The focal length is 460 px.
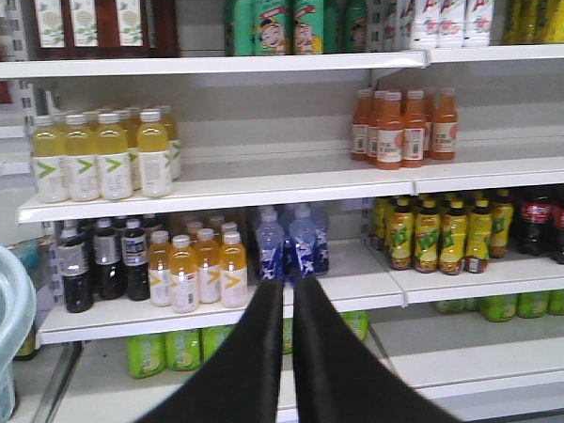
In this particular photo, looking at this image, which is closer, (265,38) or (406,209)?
(265,38)

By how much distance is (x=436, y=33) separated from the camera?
3.599 feet

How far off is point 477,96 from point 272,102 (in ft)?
2.028

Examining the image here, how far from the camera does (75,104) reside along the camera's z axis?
118.3cm

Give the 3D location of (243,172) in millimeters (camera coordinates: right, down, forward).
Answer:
(-102, -104, 1236)

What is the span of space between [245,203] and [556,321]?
1.124 metres

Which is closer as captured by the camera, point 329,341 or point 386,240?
point 329,341

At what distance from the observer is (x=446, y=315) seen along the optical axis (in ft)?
4.399

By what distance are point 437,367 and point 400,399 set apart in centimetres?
121.4

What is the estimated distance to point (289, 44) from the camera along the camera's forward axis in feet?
3.417

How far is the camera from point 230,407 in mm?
66

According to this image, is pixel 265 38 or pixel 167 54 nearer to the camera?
pixel 265 38

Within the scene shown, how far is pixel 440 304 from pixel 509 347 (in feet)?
0.855

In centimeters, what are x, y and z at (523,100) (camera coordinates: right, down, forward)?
(73.5, -34.1, 141.6)

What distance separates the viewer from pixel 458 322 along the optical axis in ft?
4.303

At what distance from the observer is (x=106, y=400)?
107.6cm

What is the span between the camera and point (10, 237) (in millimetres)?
1329
